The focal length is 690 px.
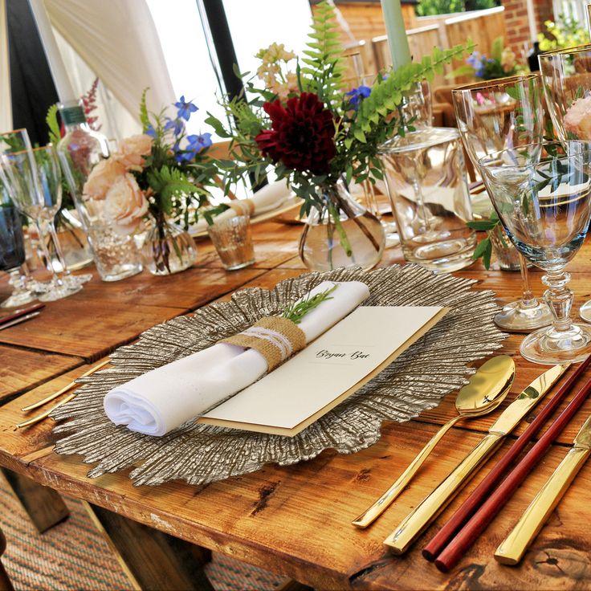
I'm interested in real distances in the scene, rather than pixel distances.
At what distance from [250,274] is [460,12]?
38.6 ft

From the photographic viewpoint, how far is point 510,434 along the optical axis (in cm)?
50

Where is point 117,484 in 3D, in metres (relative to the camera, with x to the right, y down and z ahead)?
(-0.15, 0.16, 0.59)

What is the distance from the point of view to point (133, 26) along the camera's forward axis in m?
3.81

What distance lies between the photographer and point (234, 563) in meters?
1.62

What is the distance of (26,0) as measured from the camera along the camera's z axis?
479 cm

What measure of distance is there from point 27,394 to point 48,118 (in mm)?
844

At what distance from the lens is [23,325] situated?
132cm

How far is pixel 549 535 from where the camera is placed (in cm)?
39

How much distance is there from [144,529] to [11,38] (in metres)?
4.62

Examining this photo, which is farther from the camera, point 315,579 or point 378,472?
point 378,472

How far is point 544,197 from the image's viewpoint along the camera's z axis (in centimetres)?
56

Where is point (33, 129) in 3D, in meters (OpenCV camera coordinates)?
(-1.92, -1.21, 5.02)

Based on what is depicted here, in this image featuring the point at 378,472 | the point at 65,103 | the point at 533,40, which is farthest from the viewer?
the point at 533,40

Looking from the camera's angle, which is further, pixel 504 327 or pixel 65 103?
pixel 65 103

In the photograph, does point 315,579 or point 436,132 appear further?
point 436,132

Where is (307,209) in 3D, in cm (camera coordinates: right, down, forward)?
(2, -12, 100)

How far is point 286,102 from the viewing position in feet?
3.09

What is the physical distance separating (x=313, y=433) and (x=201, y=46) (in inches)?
187

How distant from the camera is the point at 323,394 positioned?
58 cm

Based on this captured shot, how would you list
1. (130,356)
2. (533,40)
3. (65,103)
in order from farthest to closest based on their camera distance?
(533,40) → (65,103) → (130,356)

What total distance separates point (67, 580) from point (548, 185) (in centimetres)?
165

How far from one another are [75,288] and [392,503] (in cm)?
117
